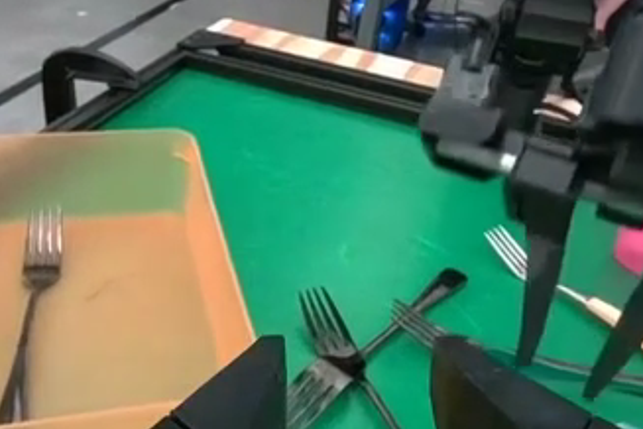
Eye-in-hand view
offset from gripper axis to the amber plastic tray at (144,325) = 10.9 cm to the left, then 12.3 cm down
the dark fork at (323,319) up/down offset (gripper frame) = 12.7 cm down
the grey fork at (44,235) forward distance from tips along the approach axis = 32.9 cm
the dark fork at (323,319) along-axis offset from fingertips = 28.1 cm
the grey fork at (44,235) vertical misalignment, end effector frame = 8.5 cm down
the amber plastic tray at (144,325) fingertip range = 31.1 cm
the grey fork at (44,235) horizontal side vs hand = Left
